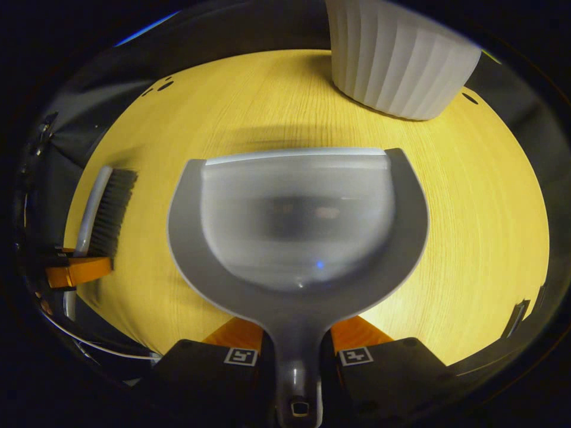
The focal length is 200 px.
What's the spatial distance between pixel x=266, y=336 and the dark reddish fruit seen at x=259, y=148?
There isn't a dark reddish fruit in this view.
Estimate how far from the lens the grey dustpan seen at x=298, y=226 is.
Around 15.3 centimetres.
